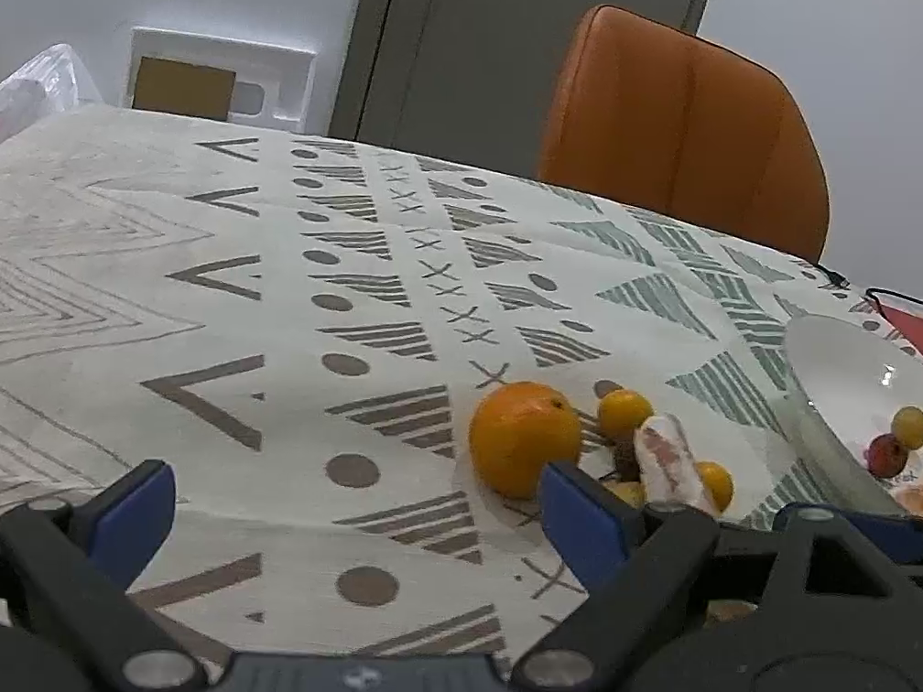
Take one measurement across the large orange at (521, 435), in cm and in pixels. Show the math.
Real span ~ 4.0 cm
Edges: (477, 472), (566, 400)
Span in pixels = sqrt((566 - 477)**2 + (472 - 400)**2) = 114 px
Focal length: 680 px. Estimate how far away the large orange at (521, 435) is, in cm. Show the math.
Distance from the camera = focal length * real span / span in pixels = 680 * 4.0 / 114 = 23.9 cm
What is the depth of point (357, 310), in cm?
30.4
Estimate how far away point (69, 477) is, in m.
0.192
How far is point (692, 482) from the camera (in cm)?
19.7
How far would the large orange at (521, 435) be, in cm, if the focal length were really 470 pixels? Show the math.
Distance from the camera = focal length * real span / span in pixels = 470 * 4.0 / 114 = 16.5 cm
